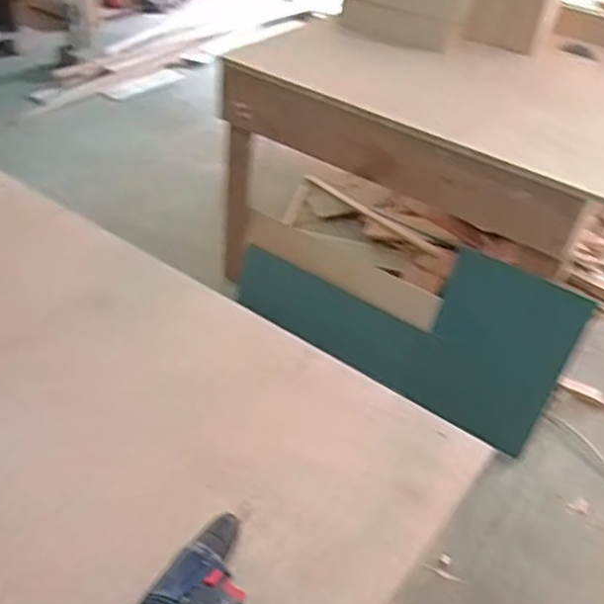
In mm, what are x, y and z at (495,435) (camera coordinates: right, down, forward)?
(569, 395, 2007)

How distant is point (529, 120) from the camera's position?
6.758 feet

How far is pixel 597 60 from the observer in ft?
7.472

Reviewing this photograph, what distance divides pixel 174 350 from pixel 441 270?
55.61 inches

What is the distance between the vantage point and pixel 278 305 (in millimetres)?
2362

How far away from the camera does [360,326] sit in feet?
7.402

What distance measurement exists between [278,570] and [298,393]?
29.8 centimetres

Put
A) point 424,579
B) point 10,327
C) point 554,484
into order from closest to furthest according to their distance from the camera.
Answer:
point 10,327 → point 424,579 → point 554,484

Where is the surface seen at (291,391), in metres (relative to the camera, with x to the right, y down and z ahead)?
(-0.017, 0.139, 1.044)

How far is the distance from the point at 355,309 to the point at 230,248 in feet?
1.531

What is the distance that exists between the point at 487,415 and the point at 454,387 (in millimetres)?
131

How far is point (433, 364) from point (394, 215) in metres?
0.856

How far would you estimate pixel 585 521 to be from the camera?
1.871m

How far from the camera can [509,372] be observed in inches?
77.76

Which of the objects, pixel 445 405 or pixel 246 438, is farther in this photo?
pixel 445 405

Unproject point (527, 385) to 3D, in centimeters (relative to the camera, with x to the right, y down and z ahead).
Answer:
(63.7, 23.8, 194.7)

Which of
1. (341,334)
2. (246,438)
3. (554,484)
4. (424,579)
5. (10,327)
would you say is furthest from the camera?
(341,334)

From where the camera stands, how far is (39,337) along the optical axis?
111.3cm

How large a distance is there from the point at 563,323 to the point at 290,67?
3.789 ft

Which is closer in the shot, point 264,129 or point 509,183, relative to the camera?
point 509,183

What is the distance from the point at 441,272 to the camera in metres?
2.345

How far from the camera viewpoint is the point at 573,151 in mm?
1949

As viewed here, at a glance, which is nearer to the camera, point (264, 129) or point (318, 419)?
point (318, 419)
